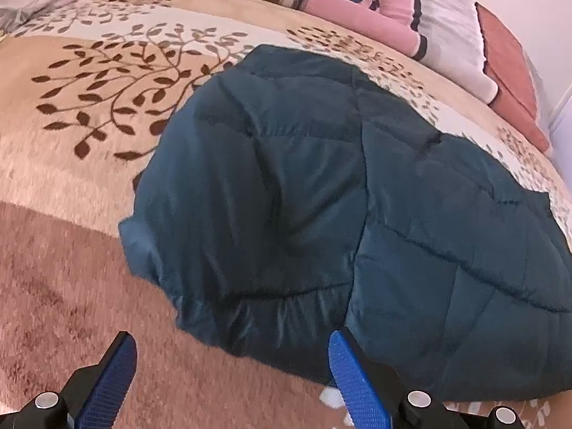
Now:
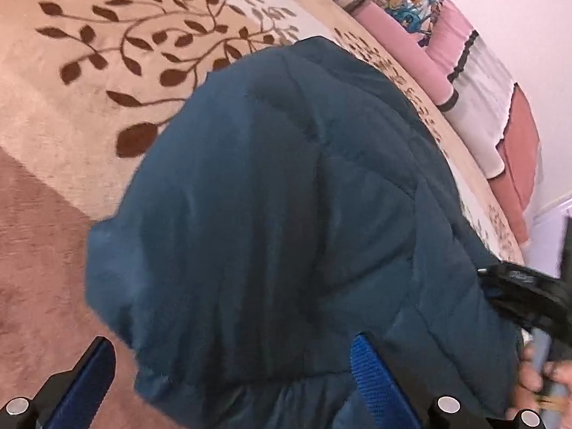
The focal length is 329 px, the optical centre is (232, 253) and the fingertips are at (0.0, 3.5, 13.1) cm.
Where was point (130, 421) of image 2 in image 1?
[196, 377]
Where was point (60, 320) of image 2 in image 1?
[127, 316]
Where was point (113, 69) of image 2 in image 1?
[112, 137]
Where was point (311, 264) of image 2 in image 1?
[270, 214]
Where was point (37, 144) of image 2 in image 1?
[76, 205]
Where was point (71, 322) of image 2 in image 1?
[135, 315]
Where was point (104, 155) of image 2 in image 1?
[126, 197]
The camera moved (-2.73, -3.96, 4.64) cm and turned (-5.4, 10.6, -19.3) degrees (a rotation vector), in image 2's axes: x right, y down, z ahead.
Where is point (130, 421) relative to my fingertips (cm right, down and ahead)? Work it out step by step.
In image 1: (196, 377)
Lens distortion: too large to triangulate
Depth ≈ 13.7 cm
Right of the camera ≈ -4.9 cm
Down from the camera ≈ 8.1 cm
Offset = (right, down, depth) - fingertips = (-4.9, 8.1, 13.7) - (0.0, 3.5, 13.1) = (-4.9, 4.6, 0.6) cm
Between the fingers? no
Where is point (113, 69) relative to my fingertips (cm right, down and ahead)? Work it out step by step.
In image 1: (112, 137)
Lens distortion: too large to triangulate
Depth ≈ 19.4 cm
Right of the camera ≈ -8.4 cm
Down from the camera ≈ -12.9 cm
Offset = (right, down, depth) - fingertips = (-8.4, -12.9, 19.4) - (0.0, 3.5, 13.1) = (-8.4, -16.4, 6.3) cm
Between the fingers? no
